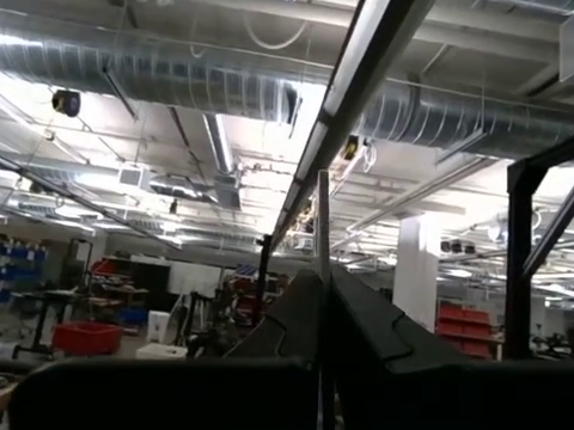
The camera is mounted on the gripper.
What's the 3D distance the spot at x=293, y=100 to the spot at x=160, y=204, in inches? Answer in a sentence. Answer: The vector from the spot at x=293, y=100 to the spot at x=160, y=204 has a length of 143.6 in.
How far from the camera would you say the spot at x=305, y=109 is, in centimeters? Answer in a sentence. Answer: The spot at x=305, y=109 has a depth from the camera of 280.6 cm.
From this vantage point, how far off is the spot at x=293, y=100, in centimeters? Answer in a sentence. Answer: The depth of the spot at x=293, y=100 is 274.8 cm.
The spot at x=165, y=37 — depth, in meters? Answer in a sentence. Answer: The spot at x=165, y=37 is at a depth of 2.669 m.
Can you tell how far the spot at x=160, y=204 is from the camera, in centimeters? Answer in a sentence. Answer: The estimated depth of the spot at x=160, y=204 from the camera is 577.7 cm.
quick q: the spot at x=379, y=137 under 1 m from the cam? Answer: no
